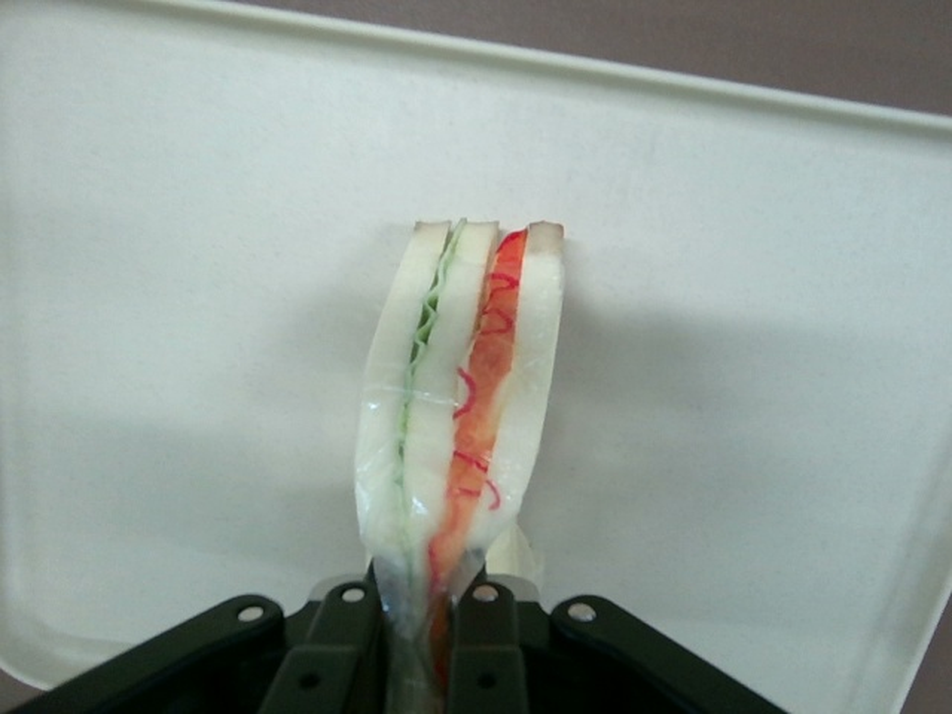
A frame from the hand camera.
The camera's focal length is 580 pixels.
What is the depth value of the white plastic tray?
197 millimeters, roughly.
